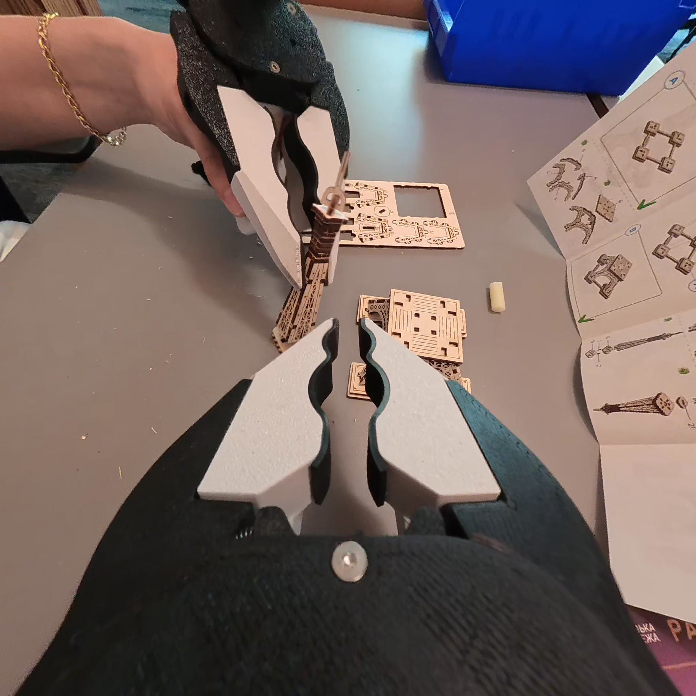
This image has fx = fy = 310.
camera to the point at <539, 411> longer than camera to the blue bin at <556, 36>? no
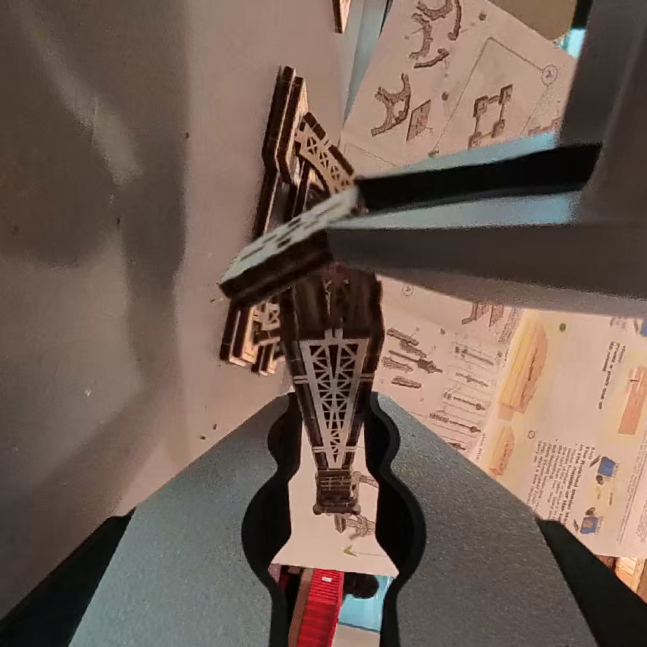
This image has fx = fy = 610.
camera to the instruction sheet at <630, 435> longer than camera to the long lattice tower spire at <331, 388>? yes
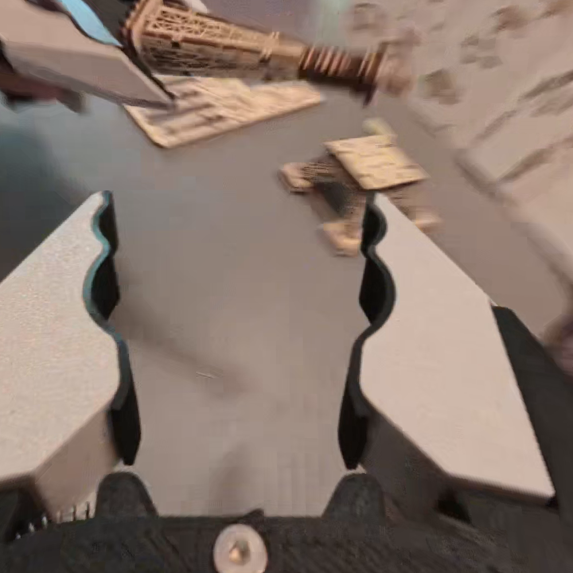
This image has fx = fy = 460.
camera to the point at <127, 167> longer than camera to the point at <466, 354>? yes
